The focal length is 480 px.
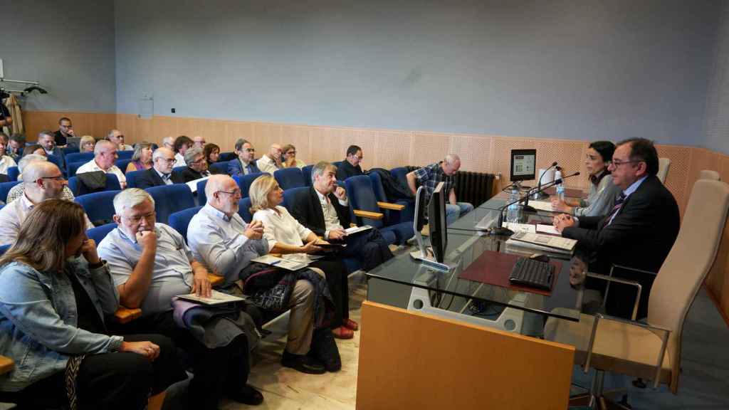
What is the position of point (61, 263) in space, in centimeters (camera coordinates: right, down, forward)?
(-114, 22, 182)

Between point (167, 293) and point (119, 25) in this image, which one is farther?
point (119, 25)

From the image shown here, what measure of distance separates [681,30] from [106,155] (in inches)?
275

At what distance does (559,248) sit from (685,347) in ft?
5.37

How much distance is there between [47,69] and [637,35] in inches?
433

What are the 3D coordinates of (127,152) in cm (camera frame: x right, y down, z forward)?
(-346, -76, 705)

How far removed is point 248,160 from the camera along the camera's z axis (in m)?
6.62

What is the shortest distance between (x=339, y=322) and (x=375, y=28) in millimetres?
6054

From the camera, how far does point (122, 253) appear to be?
232 centimetres

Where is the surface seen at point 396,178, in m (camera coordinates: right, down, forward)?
(0.41, -0.33, 6.05)

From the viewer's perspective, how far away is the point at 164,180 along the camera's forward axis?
4.96m

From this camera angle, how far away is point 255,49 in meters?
9.30

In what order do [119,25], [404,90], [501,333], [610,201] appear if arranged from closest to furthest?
1. [501,333]
2. [610,201]
3. [404,90]
4. [119,25]

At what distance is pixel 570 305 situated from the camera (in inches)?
74.5

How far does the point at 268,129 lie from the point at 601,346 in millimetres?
8046

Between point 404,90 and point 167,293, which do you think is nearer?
point 167,293

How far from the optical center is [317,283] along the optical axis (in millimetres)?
2861

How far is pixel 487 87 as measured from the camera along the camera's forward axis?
7.27m

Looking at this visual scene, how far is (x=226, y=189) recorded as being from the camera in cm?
287

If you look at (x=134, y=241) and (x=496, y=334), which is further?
(x=134, y=241)

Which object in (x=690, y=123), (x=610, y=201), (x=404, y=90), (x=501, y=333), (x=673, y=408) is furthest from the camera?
(x=404, y=90)

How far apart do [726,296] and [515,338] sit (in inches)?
128

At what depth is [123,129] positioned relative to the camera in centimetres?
1146
